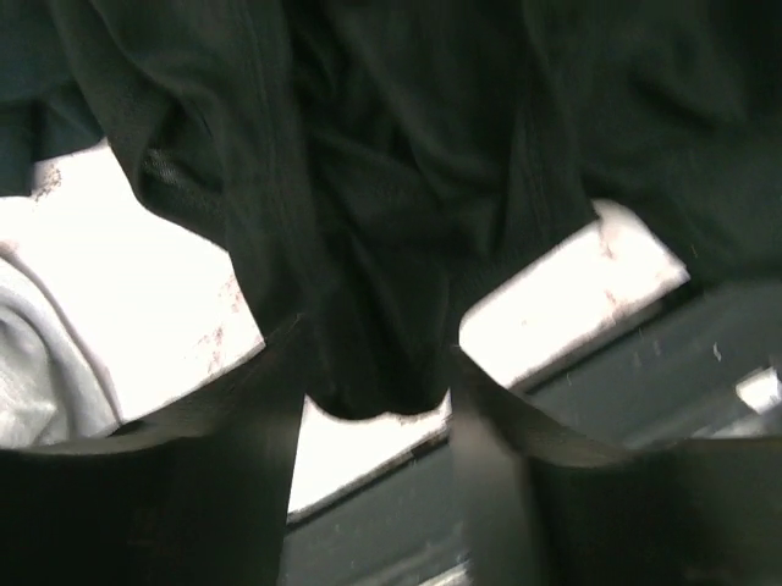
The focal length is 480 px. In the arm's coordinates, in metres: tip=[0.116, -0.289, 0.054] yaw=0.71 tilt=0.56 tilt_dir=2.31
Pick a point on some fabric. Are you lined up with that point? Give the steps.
Fabric: at (53, 396)
Spot straight below the gripper: (377, 336)
Error right in the image ≈ -0.131 m
Error up in the image ≈ -0.031 m
Image right, in the arm's axes = (cos(yaw), sin(yaw)) = (cos(0.71), sin(0.71)) = (0.758, 0.652)
Image up, in the arm's axes = (-sin(yaw), cos(yaw)) = (-0.652, 0.758)
Move = error right * image right + error up * image up = -0.131 * (0.758, 0.652) + (-0.031) * (-0.652, 0.758) = (-0.079, -0.109) m
Target = tip + move = (0.116, -0.289) + (-0.079, -0.109) = (0.037, -0.398) m
Distance to move = sqrt((-0.079)^2 + (-0.109)^2) = 0.135 m
Lined up (within 0.02 m)? 0.135 >= 0.02, so no
